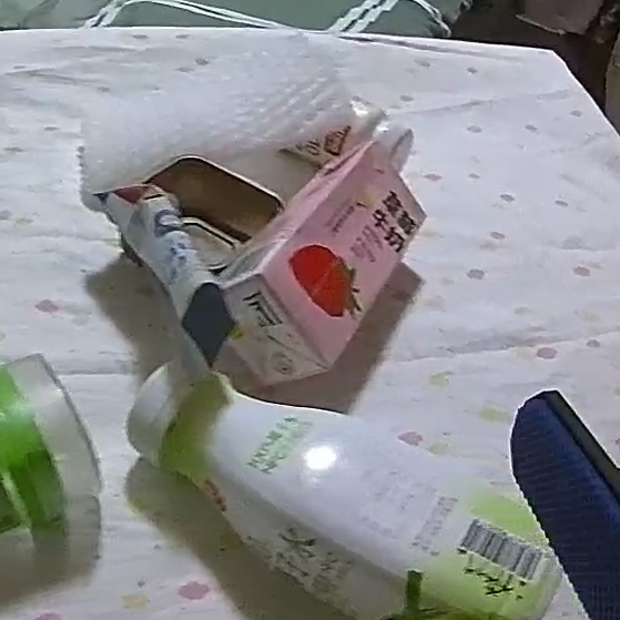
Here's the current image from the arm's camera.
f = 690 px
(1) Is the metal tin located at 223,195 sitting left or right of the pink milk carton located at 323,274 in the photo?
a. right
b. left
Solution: b
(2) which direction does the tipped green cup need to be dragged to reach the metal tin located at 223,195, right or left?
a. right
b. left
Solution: a
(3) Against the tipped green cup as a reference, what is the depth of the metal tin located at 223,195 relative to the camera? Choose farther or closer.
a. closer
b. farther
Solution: b
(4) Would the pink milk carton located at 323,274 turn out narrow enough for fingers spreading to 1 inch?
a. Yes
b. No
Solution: b
